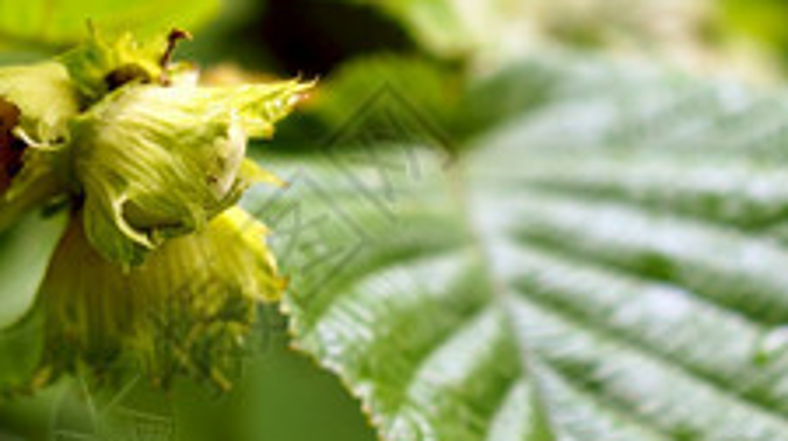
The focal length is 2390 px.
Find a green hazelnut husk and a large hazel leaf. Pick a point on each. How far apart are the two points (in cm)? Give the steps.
Green hazelnut husk: at (159, 306), depth ≈ 27.1 cm
Large hazel leaf: at (621, 306), depth ≈ 32.6 cm
Difference across the image ≈ 6.1 cm
Depth difference = 32.6 − 27.1 = 5.5 cm
Total distance = √(difference across the image² + depth difference²) = √(6.1² + 5.5²) = 8.2 cm
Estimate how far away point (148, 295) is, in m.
0.270
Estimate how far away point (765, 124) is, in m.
0.349
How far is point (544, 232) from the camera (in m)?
0.342
